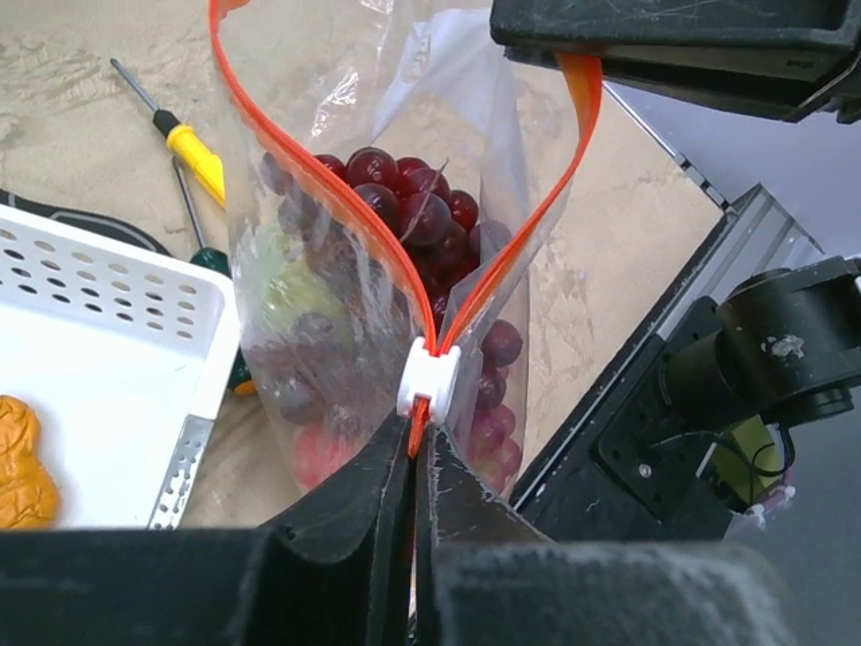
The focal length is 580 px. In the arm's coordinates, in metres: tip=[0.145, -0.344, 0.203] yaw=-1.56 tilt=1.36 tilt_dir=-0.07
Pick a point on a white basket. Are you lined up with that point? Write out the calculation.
White basket: pixel (27, 310)
Going straight down, the gripper lands at: (420, 421)
Error right in the image ≈ -0.152 m
Error up in the image ≈ 0.098 m
Image right, in the arm's axes = (cos(yaw), sin(yaw)) = (cos(-1.56), sin(-1.56)) = (0.011, -1.000)
Image up, in the arm's axes = (-sin(yaw), cos(yaw)) = (1.000, 0.011)
Move = error right × image right + error up × image up = -0.152 × (0.011, -1.000) + 0.098 × (1.000, 0.011) = (0.096, 0.153) m
Goal = tip + move = (0.145, -0.344) + (0.096, 0.153) = (0.241, -0.191) m
Distance to move = √(0.096² + 0.153²) = 0.181 m
Lined up (within 0.02 m)? 0.181 ≥ 0.02, so no
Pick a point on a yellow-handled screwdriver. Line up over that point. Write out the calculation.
Yellow-handled screwdriver: pixel (201, 160)
Going straight down, the gripper lands at: (420, 421)
Error right in the image ≈ -0.092 m
Error up in the image ≈ 0.210 m
Image right, in the arm's axes = (cos(yaw), sin(yaw)) = (cos(-1.56), sin(-1.56)) = (0.011, -1.000)
Image up, in the arm's axes = (-sin(yaw), cos(yaw)) = (1.000, 0.011)
Move = error right × image right + error up × image up = -0.092 × (0.011, -1.000) + 0.210 × (1.000, 0.011) = (0.209, 0.094) m
Goal = tip + move = (0.145, -0.344) + (0.209, 0.094) = (0.354, -0.250) m
Distance to move = √(0.209² + 0.094²) = 0.229 m
Lined up before moving (within 0.02 m)? 0.229 ≥ 0.02, so no
